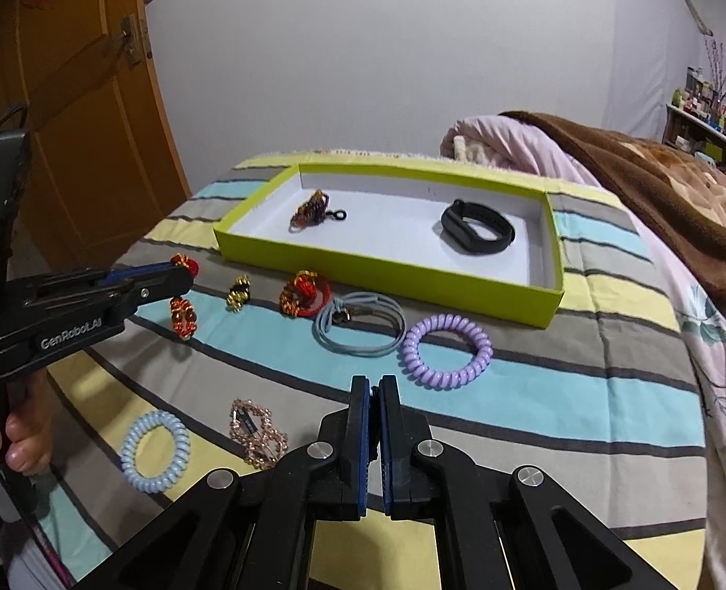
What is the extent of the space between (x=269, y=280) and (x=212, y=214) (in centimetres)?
17.2

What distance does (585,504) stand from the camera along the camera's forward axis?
0.106m

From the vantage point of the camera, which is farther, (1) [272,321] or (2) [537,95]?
(2) [537,95]

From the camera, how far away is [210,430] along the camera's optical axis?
159 millimetres

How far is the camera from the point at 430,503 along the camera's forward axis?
0.063m

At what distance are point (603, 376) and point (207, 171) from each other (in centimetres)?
148.2

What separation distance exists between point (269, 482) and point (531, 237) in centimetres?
28.1

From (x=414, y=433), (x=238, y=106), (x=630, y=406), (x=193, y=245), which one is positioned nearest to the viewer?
(x=414, y=433)

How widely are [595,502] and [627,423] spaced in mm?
54

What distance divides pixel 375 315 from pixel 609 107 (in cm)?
191.2

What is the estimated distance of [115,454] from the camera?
14.1 centimetres

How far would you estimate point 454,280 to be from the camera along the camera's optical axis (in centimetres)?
19.1

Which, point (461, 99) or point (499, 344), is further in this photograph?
point (461, 99)

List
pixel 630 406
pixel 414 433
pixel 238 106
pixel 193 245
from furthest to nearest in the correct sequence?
pixel 238 106, pixel 193 245, pixel 630 406, pixel 414 433

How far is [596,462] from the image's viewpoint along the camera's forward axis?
12.0cm

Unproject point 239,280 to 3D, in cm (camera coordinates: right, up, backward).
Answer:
(-9.7, 1.2, -23.9)

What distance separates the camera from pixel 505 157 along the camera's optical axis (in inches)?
21.48

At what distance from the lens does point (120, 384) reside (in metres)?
0.182

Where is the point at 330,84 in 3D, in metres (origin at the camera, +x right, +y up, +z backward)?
(-0.130, 0.819, -1.048)

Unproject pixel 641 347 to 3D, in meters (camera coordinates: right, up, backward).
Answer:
(0.197, -0.035, -0.161)

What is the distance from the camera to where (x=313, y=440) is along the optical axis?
15.4 centimetres

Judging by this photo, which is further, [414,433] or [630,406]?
[630,406]

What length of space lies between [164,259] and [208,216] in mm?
83
